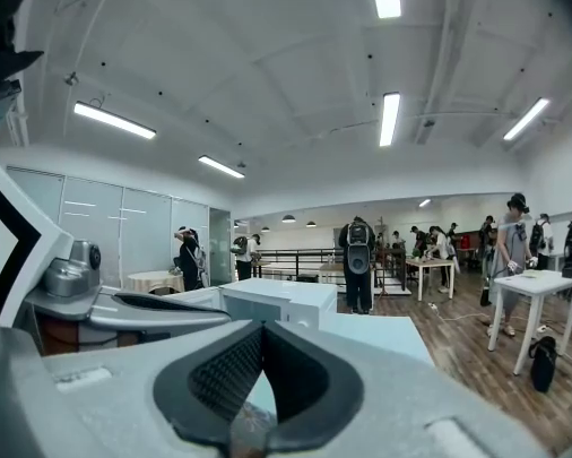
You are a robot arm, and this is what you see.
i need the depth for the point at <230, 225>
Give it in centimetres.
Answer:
About 511.2cm.
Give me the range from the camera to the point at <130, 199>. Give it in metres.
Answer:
Somewhere near 2.463m.
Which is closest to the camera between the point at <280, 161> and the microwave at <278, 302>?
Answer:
It's the microwave at <278, 302>.
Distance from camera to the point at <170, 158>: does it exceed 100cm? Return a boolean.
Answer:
true
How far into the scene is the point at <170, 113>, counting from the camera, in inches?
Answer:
Depth: 92.3in.
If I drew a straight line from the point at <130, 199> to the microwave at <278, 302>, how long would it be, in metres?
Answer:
Best guess: 3.608m.
